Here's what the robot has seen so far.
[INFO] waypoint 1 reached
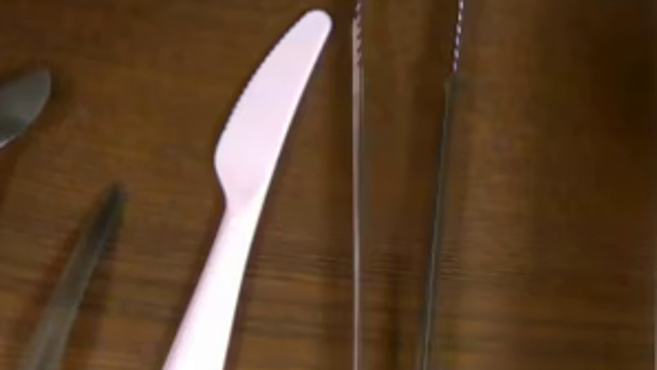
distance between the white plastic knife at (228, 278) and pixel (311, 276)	29 millimeters.
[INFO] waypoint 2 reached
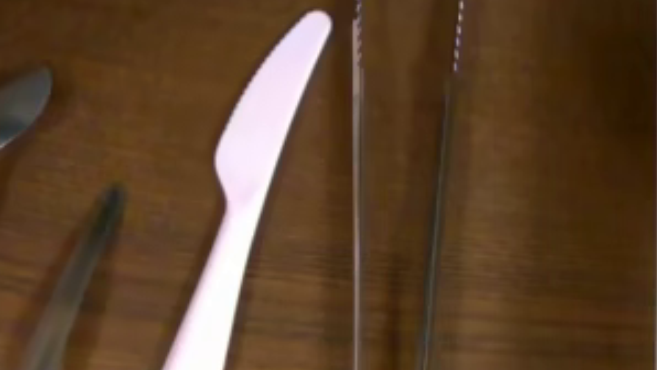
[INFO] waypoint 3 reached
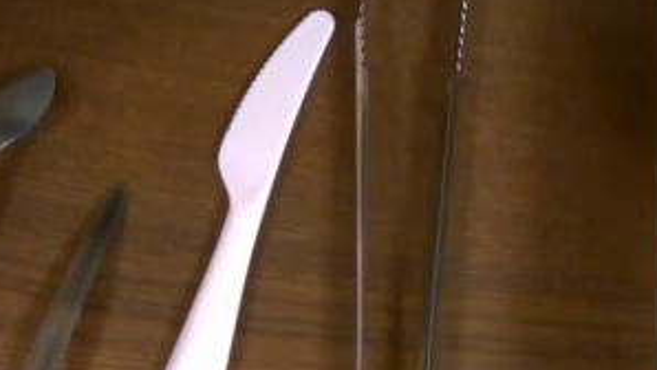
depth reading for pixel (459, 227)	262 millimeters.
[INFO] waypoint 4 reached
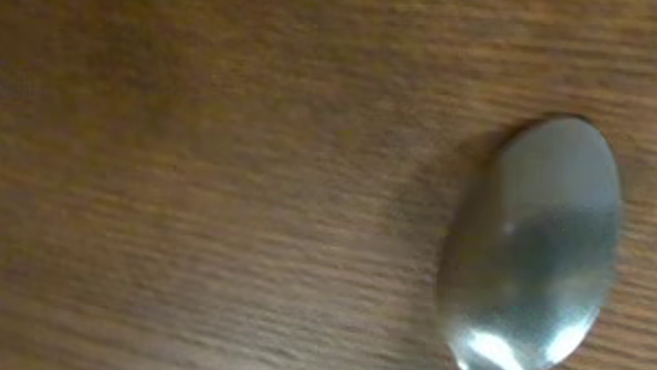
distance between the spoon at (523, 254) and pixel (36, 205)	97 millimeters.
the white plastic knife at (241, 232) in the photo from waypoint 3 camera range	263 millimeters.
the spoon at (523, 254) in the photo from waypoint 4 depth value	117 millimeters.
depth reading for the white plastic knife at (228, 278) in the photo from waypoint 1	260 millimeters.
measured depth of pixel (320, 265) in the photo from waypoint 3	263 millimeters.
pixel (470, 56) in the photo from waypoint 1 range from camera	276 millimeters.
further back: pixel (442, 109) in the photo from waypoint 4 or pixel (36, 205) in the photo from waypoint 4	Pixel (36, 205) in the photo from waypoint 4.
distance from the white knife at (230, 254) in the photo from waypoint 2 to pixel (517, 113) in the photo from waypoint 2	119 millimeters.
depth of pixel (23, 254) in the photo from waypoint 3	271 millimeters.
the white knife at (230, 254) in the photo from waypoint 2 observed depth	262 millimeters.
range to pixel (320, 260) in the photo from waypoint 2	263 millimeters.
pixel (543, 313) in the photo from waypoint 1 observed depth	253 millimeters.
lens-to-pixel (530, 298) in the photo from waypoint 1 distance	255 millimeters.
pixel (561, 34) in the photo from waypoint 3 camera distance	275 millimeters.
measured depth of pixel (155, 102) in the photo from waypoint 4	138 millimeters.
